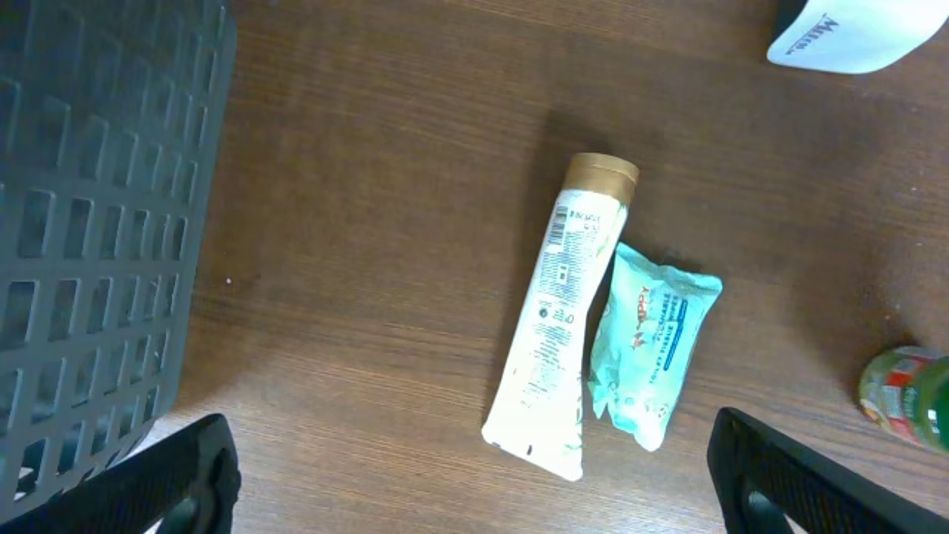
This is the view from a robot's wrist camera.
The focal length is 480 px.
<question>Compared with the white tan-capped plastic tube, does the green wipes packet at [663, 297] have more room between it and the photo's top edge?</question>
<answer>No</answer>
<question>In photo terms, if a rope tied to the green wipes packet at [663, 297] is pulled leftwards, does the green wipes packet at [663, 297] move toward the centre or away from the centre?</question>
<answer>Toward the centre</answer>
